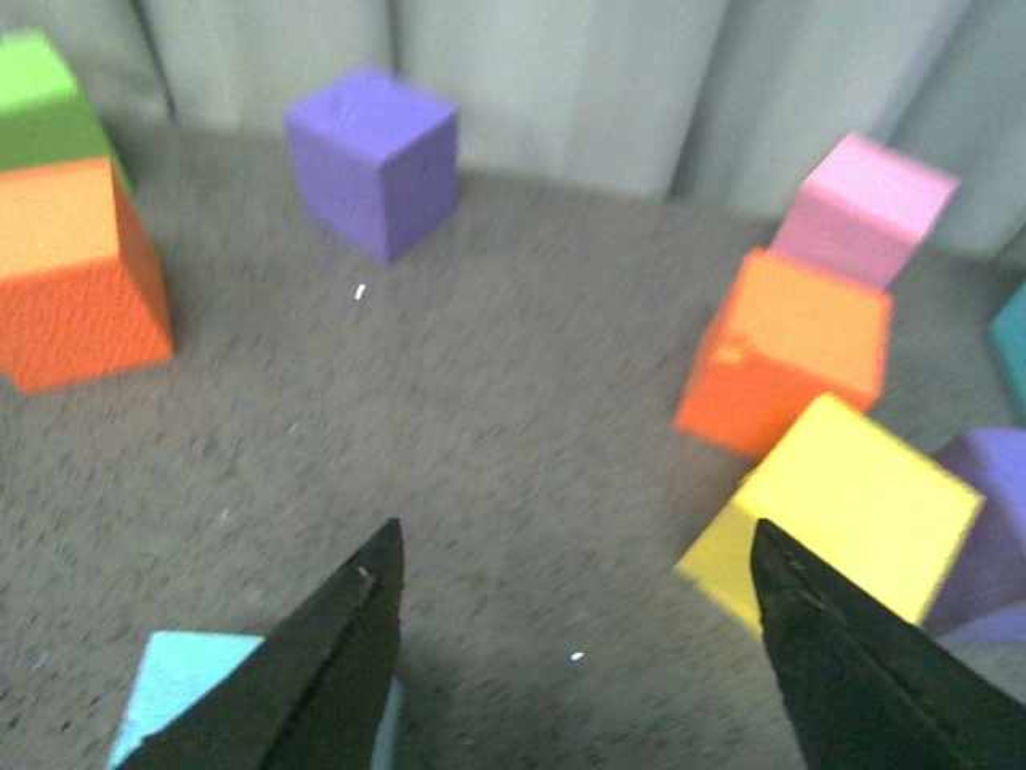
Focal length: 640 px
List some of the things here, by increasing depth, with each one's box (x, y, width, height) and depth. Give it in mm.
1. light blue cube: [107, 630, 295, 140]; 166 mm
2. yellow cube: [677, 395, 306, 239]; 204 mm
3. orange cube: [675, 250, 218, 209]; 249 mm
4. orange cube: [0, 157, 173, 236]; 250 mm
5. purple cube: [285, 67, 173, 194]; 303 mm
6. green cube: [0, 29, 128, 160]; 309 mm
7. pink cube: [771, 135, 188, 155]; 311 mm

